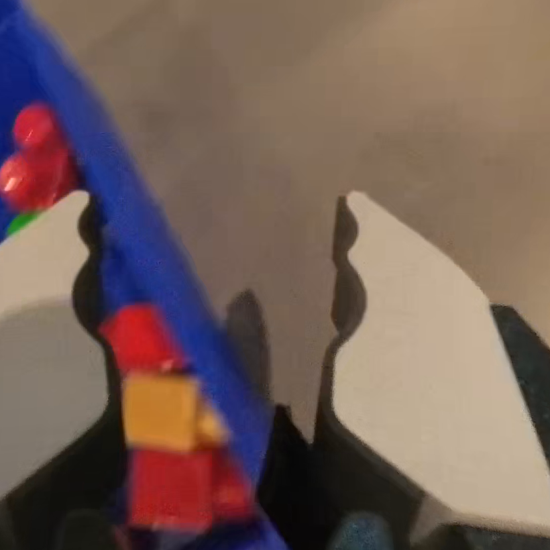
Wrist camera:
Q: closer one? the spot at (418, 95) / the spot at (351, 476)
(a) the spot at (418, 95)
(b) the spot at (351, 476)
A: b
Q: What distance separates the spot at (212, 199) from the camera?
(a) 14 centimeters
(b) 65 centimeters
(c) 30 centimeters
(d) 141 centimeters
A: c
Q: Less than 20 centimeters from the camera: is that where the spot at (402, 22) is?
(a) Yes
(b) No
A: b
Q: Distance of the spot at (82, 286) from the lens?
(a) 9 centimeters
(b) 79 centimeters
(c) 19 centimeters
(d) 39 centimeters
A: a
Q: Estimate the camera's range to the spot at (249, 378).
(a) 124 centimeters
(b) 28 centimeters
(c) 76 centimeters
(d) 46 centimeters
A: b
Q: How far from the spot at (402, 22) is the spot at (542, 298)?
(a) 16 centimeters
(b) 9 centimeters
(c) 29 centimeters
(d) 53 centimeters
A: a
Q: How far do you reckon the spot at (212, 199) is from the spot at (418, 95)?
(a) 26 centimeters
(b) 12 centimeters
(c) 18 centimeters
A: b
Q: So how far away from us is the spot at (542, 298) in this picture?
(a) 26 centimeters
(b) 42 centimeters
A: a
